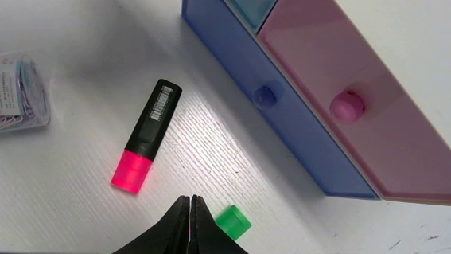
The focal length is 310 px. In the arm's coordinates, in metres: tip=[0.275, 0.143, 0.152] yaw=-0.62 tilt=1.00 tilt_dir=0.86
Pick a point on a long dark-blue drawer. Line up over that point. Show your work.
Long dark-blue drawer: pixel (267, 116)
Going straight down, the gripper lands at: (176, 203)
Error right in the picture ~ 0.083 m
Error up in the picture ~ 0.081 m
Picture right, in the arm's axes = (cos(yaw), sin(yaw)) = (cos(-0.62), sin(-0.62)) = (0.814, -0.581)
Picture up, in the arm's axes = (-sin(yaw), cos(yaw)) = (0.581, 0.814)
Move = error right * picture right + error up * picture up = 0.083 * (0.814, -0.581) + 0.081 * (0.581, 0.814) = (0.115, 0.018) m
Target = tip + move = (0.275, 0.143) + (0.115, 0.018) = (0.390, 0.161) m
Distance to move = sqrt(0.115**2 + 0.018**2) = 0.116 m
Lined up to begin with (within 0.02 m)? 0.116 >= 0.02, so no
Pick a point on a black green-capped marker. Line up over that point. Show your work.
Black green-capped marker: pixel (231, 220)
Going straight down, the gripper lands at: (176, 203)
Error right in the picture ~ 0.048 m
Error up in the picture ~ -0.015 m
Picture right, in the arm's axes = (cos(yaw), sin(yaw)) = (cos(-0.62), sin(-0.62)) = (0.814, -0.581)
Picture up, in the arm's axes = (-sin(yaw), cos(yaw)) = (0.581, 0.814)
Move = error right * picture right + error up * picture up = 0.048 * (0.814, -0.581) + (-0.015) * (0.581, 0.814) = (0.030, -0.040) m
Target = tip + move = (0.275, 0.143) + (0.030, -0.040) = (0.305, 0.103) m
Distance to move = sqrt(0.030**2 + (-0.040)**2) = 0.050 m
Lined up to begin with (within 0.02 m)? 0.050 >= 0.02, so no
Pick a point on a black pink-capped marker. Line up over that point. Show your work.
Black pink-capped marker: pixel (146, 137)
Going straight down, the gripper lands at: (176, 203)
Error right in the picture ~ -0.028 m
Error up in the picture ~ 0.058 m
Picture right, in the arm's axes = (cos(yaw), sin(yaw)) = (cos(-0.62), sin(-0.62)) = (0.814, -0.581)
Picture up, in the arm's axes = (-sin(yaw), cos(yaw)) = (0.581, 0.814)
Move = error right * picture right + error up * picture up = -0.028 * (0.814, -0.581) + 0.058 * (0.581, 0.814) = (0.011, 0.063) m
Target = tip + move = (0.275, 0.143) + (0.011, 0.063) = (0.286, 0.206) m
Distance to move = sqrt(0.011**2 + 0.063**2) = 0.064 m
Lined up to begin with (within 0.02 m)? 0.064 >= 0.02, so no
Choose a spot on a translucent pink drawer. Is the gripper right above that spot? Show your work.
Translucent pink drawer: pixel (347, 69)
Going straight down, the gripper lands at: (176, 203)
Error right in the picture ~ 0.089 m
Error up in the picture ~ 0.076 m
Picture right, in the arm's axes = (cos(yaw), sin(yaw)) = (cos(-0.62), sin(-0.62)) = (0.814, -0.581)
Picture up, in the arm's axes = (-sin(yaw), cos(yaw)) = (0.581, 0.814)
Move = error right * picture right + error up * picture up = 0.089 * (0.814, -0.581) + 0.076 * (0.581, 0.814) = (0.117, 0.010) m
Target = tip + move = (0.275, 0.143) + (0.117, 0.010) = (0.392, 0.153) m
Distance to move = sqrt(0.117**2 + 0.010**2) = 0.117 m
Lined up (within 0.02 m)? 0.117 >= 0.02, so no
